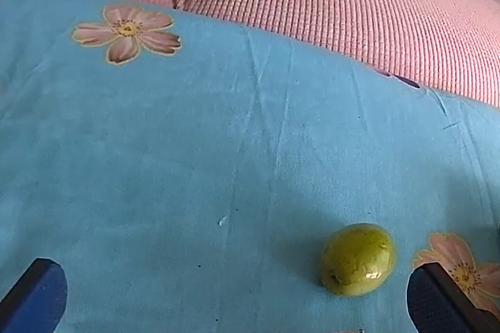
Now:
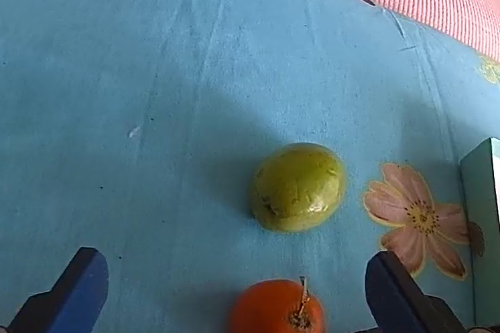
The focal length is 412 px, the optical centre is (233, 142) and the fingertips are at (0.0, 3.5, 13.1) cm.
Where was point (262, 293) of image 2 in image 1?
out of view
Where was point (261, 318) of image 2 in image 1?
out of view
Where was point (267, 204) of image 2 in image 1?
[332, 274]
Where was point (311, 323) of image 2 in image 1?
out of view
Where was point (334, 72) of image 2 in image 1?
[385, 156]
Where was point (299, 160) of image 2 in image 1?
[357, 238]
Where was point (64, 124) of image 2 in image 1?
[163, 214]
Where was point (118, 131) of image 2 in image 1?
[209, 220]
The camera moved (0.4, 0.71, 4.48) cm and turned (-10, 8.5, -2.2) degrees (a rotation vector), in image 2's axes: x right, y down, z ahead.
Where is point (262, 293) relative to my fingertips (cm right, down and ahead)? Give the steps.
Same point in image 1: out of view, so can't triangulate
Depth ≈ 13.8 cm
Right of the camera ≈ 1.0 cm
Down from the camera ≈ 5.3 cm
From the fingertips = (right, down, depth) - fingertips = (1.0, 5.3, 13.8) - (0.0, 3.5, 13.1) = (1.0, 1.8, 0.7) cm
Would the fingertips close on that exact spot? no
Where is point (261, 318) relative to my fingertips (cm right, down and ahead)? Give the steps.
Same point in image 1: out of view, so can't triangulate
Depth ≈ 13.2 cm
Right of the camera ≈ 0.9 cm
Down from the camera ≈ 6.0 cm
From the fingertips = (right, down, depth) - fingertips = (0.9, 6.0, 13.2) - (0.0, 3.5, 13.1) = (0.9, 2.5, 0.1) cm
Would the fingertips close on that exact spot? no
